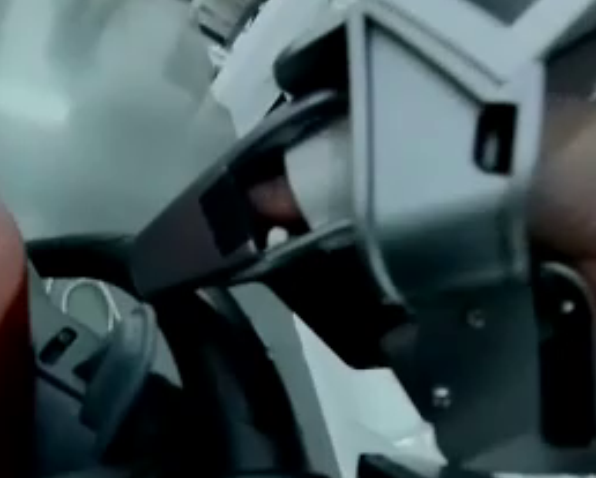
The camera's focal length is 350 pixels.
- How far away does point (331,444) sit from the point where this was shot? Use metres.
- 0.644 meters.
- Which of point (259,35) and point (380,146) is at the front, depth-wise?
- Point (380,146).
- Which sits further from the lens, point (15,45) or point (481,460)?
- Point (15,45).
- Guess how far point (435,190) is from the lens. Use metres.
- 0.074 meters.
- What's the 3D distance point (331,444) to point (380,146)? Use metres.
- 0.719 meters.
